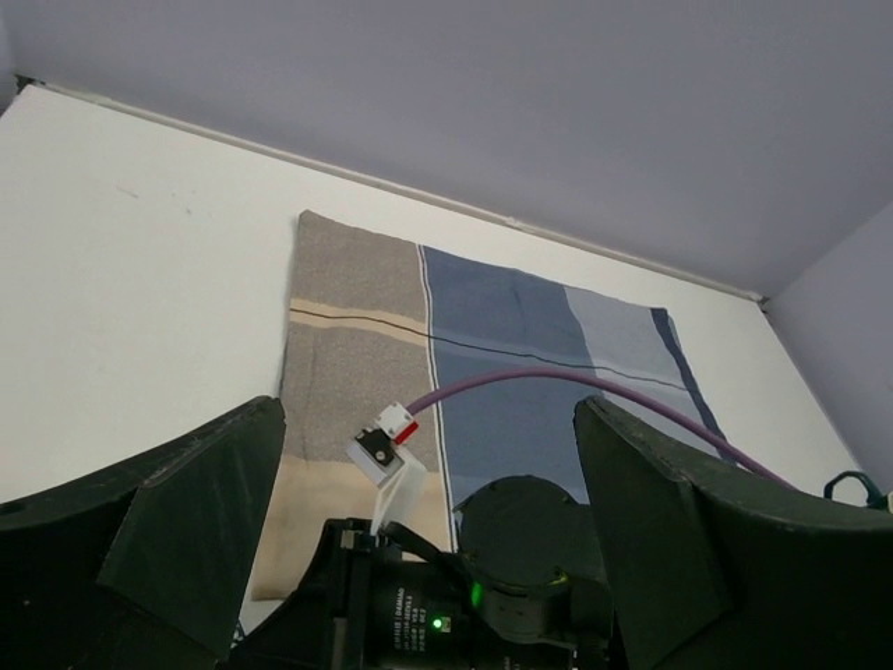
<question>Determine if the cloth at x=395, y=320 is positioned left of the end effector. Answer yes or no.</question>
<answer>Yes</answer>
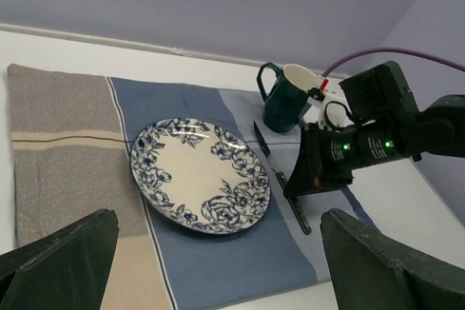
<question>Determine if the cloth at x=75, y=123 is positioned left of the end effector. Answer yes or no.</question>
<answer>Yes</answer>
